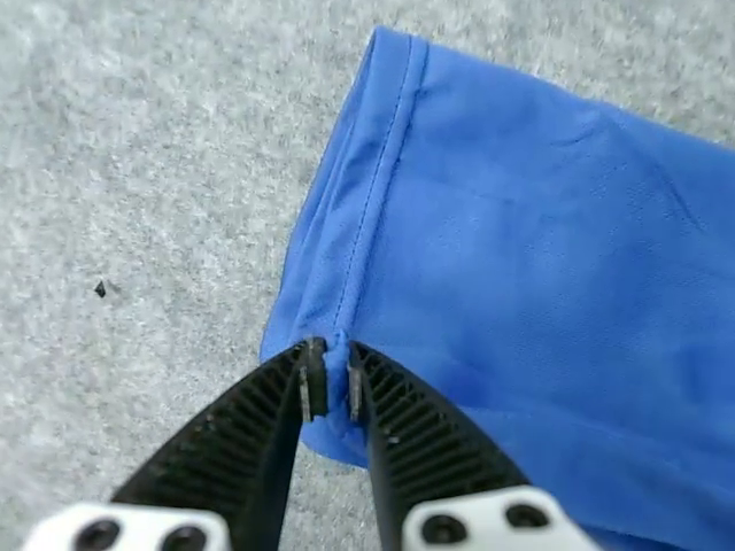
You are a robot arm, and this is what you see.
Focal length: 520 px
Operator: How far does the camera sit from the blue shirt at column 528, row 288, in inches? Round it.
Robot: That's 7 in.
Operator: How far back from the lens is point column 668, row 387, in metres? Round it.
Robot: About 0.17 m.
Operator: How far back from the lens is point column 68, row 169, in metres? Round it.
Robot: Roughly 0.20 m from the viewpoint.
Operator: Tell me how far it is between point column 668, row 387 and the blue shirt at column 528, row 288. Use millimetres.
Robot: I'd say 54 mm.
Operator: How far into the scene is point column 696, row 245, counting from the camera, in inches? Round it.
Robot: Its depth is about 7 in.
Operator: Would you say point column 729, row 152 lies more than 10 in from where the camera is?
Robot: No.
